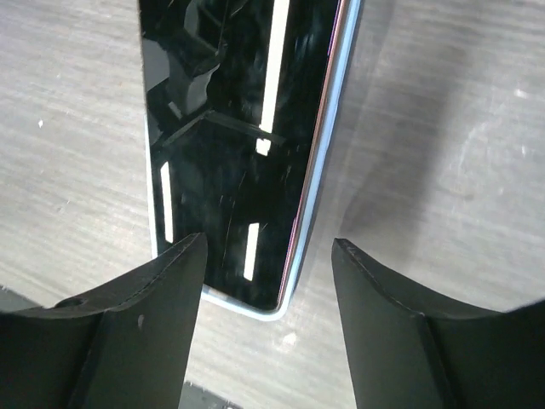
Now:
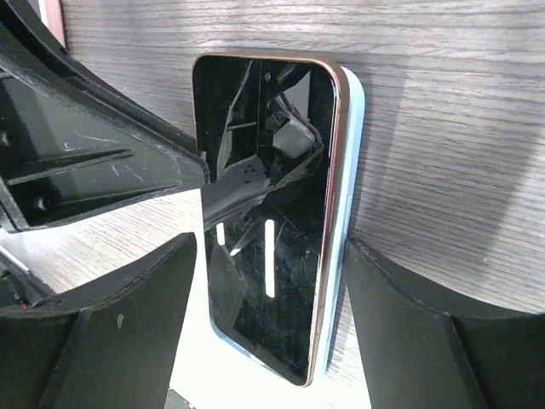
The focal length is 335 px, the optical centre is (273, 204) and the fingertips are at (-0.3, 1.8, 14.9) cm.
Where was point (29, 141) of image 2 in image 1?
out of view
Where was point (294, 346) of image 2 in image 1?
[264, 273]
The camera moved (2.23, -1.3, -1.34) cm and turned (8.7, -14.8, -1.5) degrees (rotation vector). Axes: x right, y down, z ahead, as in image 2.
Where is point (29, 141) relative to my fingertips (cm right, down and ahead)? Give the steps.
In image 1: out of view, so can't triangulate
Depth by eye ≈ 13.4 cm
Right of the camera ≈ -9.9 cm
Down from the camera ≈ -2.6 cm
Offset = (right, down, depth) - fingertips = (-9.9, -2.6, 13.4) - (-0.3, 1.8, 14.9) = (-9.6, -4.4, -1.5) cm
Between the fingers? no
